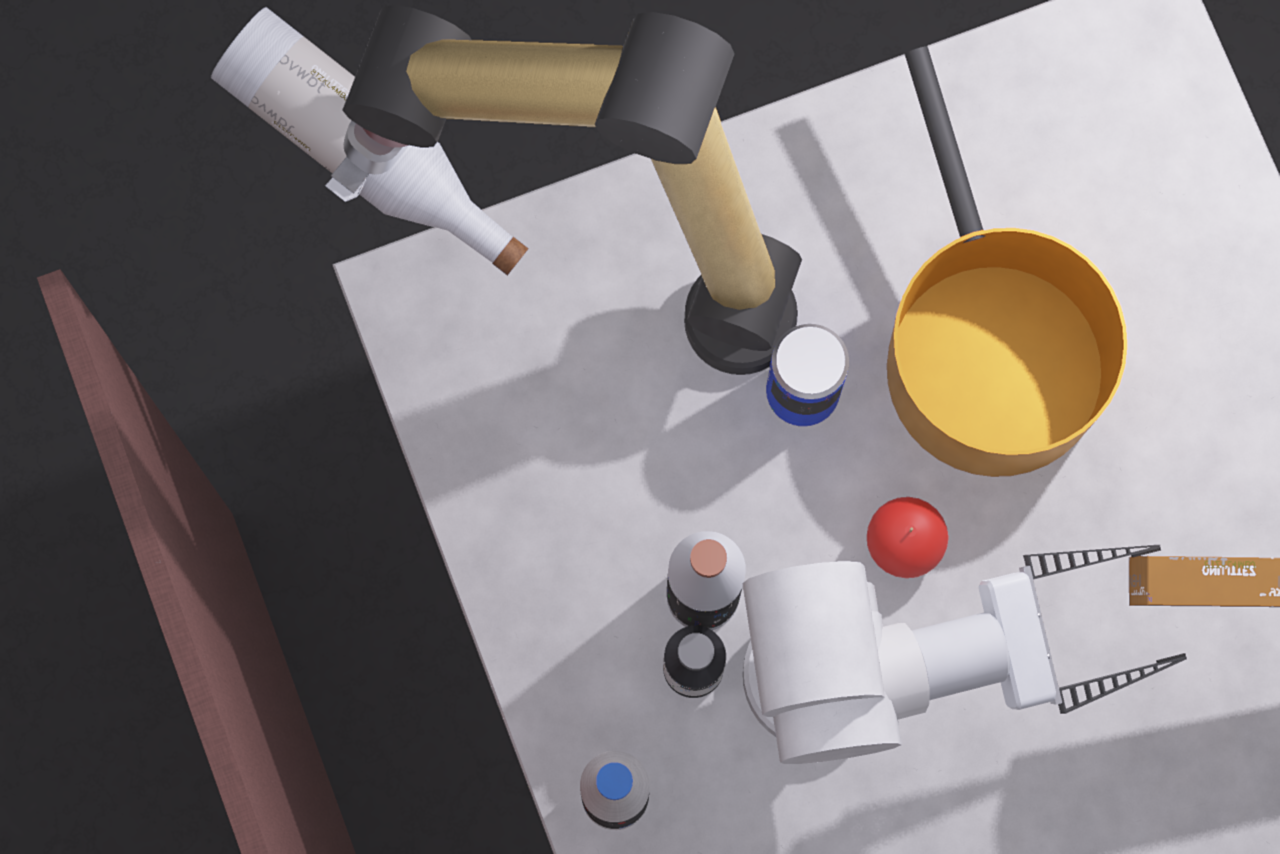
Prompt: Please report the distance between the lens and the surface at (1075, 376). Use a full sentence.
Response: In this image, the depth of the surface at (1075, 376) is roughly 9.0 feet.

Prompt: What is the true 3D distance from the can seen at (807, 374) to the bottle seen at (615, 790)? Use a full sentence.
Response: A straight line from the can seen at (807, 374) to the bottle seen at (615, 790) would be 1.3 feet long.

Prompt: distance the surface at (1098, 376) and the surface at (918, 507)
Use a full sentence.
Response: In the real scene, the surface at (1098, 376) and the surface at (918, 507) are separated by 0.7 feet, point to point.

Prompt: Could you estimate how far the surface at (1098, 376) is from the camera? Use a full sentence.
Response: The surface at (1098, 376) is at a depth of 9.0 feet.

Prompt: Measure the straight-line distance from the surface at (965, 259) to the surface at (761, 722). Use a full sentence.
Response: The distance separating the surface at (965, 259) and the surface at (761, 722) is roughly 1.5 feet.

